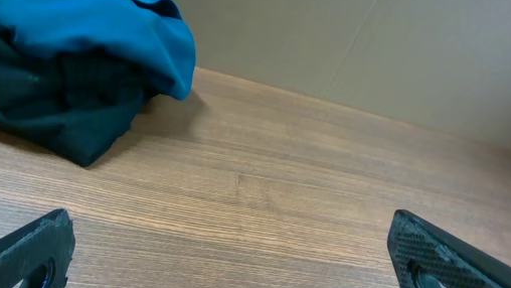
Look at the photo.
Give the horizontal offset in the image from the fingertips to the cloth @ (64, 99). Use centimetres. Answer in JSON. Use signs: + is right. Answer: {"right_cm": -16.9}
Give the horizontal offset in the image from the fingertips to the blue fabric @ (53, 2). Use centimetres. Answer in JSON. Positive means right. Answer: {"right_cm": -17.8}
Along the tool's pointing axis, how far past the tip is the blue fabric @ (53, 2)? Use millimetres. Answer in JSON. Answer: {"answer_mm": 263}
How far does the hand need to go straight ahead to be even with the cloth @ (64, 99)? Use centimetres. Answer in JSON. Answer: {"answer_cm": 22.6}
